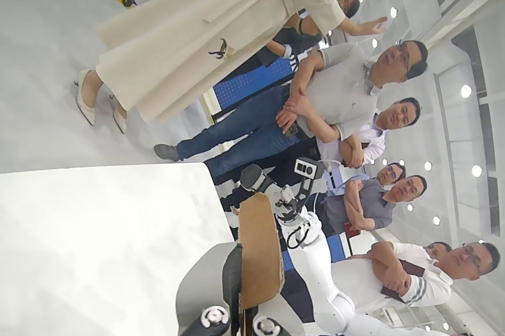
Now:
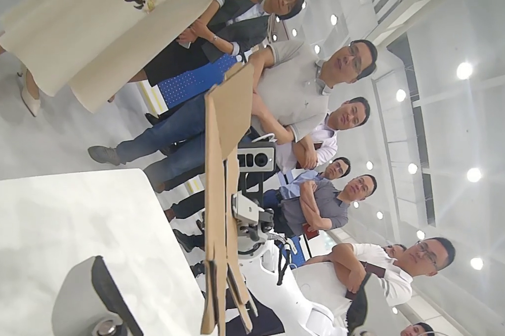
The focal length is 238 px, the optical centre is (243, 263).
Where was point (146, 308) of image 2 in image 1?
hidden
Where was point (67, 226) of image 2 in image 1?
[161, 198]
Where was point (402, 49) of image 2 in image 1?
[469, 42]
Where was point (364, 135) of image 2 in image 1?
[424, 133]
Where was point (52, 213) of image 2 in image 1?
[153, 189]
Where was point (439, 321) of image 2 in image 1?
out of view
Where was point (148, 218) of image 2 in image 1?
[210, 201]
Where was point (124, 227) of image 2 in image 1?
[193, 205]
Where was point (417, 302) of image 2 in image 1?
[472, 317]
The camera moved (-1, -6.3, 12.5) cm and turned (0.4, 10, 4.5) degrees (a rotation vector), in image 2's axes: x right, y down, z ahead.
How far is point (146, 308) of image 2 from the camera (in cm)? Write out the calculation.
In image 1: hidden, so can't triangulate
Depth ~ 46.7 cm
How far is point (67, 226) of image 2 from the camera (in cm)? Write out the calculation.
In image 1: (161, 198)
Lens distortion: too large to triangulate
Depth ~ 34.3 cm
